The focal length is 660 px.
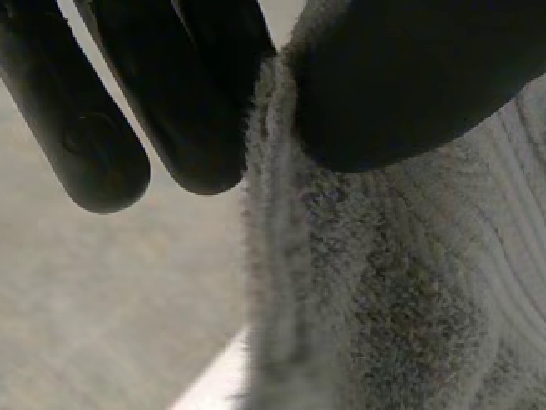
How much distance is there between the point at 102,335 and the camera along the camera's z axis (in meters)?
0.711

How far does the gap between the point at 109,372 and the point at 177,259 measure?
0.475ft

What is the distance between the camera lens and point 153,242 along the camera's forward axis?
714 mm

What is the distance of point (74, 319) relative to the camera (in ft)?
2.293

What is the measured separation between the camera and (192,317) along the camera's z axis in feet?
2.423

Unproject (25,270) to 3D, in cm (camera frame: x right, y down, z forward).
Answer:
(-25.6, 6.8, 67.8)

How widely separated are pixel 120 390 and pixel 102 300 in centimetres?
10.6

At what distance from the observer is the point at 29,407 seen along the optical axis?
27.48 inches

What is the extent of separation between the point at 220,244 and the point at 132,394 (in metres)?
0.194

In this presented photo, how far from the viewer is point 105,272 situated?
2.305ft

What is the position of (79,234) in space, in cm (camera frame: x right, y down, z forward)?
(-20.4, 3.1, 68.9)

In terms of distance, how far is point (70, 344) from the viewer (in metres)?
0.702

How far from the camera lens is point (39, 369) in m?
0.696

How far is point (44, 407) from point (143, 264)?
0.612ft

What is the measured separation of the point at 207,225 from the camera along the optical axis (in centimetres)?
72.9

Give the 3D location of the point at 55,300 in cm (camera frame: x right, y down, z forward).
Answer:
(-22.9, 10.1, 69.1)

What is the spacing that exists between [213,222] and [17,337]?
0.239 metres
